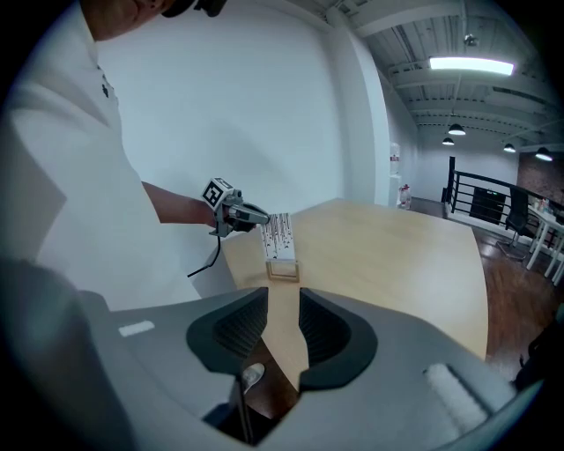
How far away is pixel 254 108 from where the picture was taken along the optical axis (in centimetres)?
60.1

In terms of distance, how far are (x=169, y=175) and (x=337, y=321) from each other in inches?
29.43

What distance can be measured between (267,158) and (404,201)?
2760mm

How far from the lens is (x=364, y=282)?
0.33 metres

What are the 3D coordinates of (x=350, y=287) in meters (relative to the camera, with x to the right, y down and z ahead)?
(0.186, 0.177, 0.324)

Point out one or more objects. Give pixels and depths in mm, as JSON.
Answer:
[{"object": "small wooden holder", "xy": [283, 269], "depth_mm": 408}]

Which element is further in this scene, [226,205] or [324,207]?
[324,207]

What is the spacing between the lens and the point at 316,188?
1.00 m

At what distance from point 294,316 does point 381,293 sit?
233 mm

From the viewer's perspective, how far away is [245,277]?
0.43 meters

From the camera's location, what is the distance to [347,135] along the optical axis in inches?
42.15

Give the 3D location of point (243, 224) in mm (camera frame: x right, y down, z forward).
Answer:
(-120, 2, 397)

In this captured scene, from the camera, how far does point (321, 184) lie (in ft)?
3.35

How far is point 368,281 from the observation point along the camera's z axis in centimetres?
32.7

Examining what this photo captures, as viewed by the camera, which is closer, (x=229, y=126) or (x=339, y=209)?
(x=229, y=126)

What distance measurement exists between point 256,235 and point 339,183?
3.007 feet

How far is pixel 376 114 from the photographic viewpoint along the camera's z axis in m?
0.88

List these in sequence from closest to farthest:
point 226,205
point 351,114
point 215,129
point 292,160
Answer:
1. point 226,205
2. point 215,129
3. point 292,160
4. point 351,114
